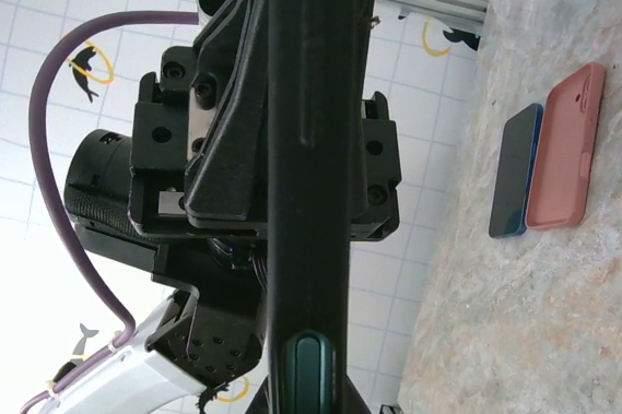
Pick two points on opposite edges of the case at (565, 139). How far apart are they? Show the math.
Real span ~ 15.0 cm
Edge pixels: (553, 227), (576, 72)
Span in pixels = sqrt((576 - 553)**2 + (227 - 72)**2) = 157 px
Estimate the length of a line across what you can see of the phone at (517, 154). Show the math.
Real span ~ 14.7 cm
Edge pixels: (505, 236), (525, 108)
Span in pixels = sqrt((525 - 505)**2 + (236 - 108)**2) = 130 px
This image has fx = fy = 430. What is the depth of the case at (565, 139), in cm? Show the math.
Distance = focal length * real span / span in pixels = 430 * 15.0 / 157 = 41.1 cm
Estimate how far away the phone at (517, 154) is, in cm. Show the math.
Distance = focal length * real span / span in pixels = 430 * 14.7 / 130 = 48.6 cm
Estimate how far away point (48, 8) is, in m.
0.745
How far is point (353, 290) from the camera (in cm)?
78.2
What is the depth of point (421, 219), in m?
0.784
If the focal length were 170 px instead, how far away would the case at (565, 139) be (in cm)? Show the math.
Distance = focal length * real span / span in pixels = 170 * 15.0 / 157 = 16.2 cm
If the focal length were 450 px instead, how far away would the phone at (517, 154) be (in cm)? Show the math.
Distance = focal length * real span / span in pixels = 450 * 14.7 / 130 = 50.9 cm
